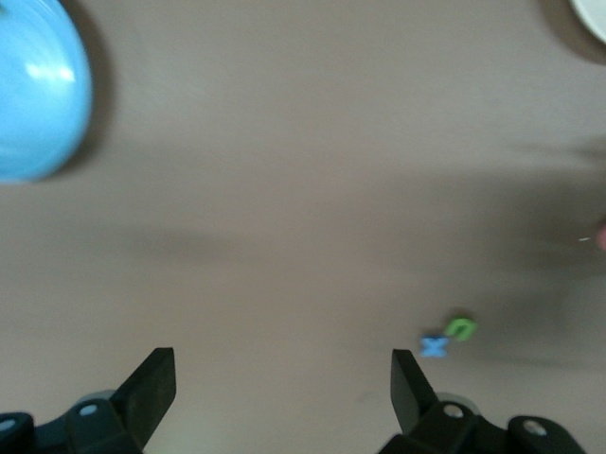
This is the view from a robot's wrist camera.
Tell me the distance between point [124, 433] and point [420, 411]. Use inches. 3.3 in
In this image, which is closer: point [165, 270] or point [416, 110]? Point [416, 110]
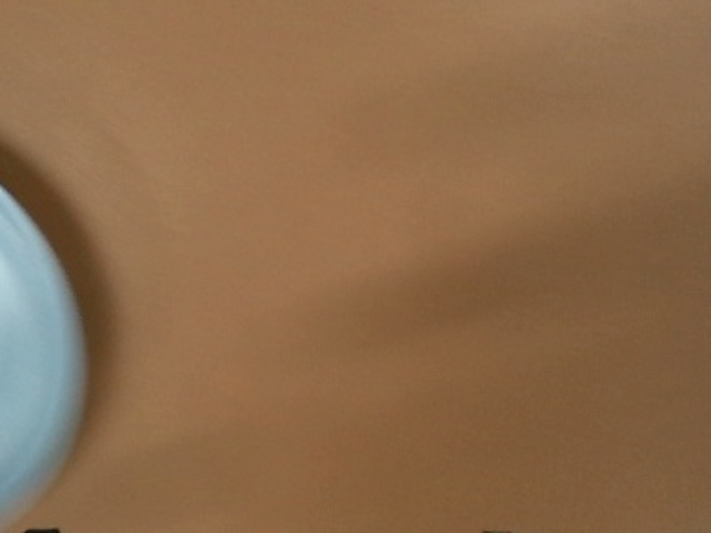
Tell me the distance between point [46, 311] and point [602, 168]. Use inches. 10.0 in
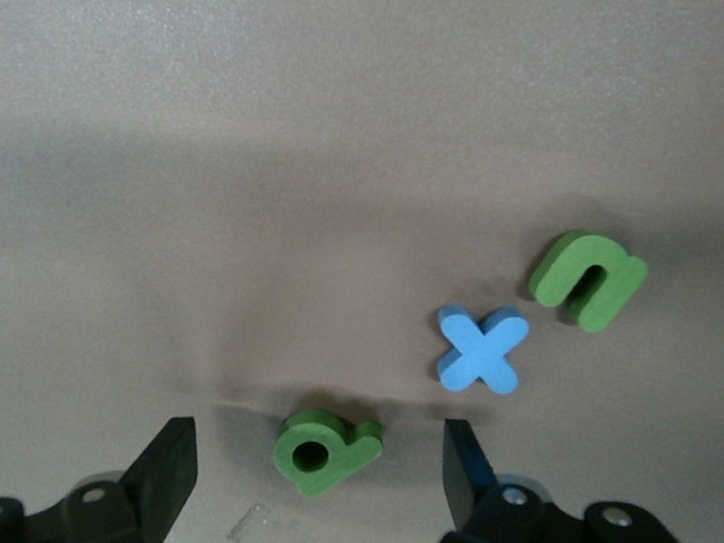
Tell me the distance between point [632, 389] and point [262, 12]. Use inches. 5.9 in
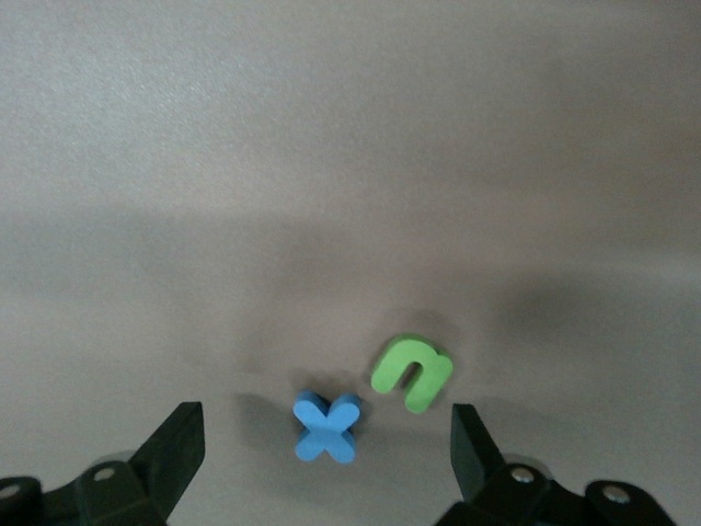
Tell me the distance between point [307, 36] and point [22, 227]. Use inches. 4.9 in
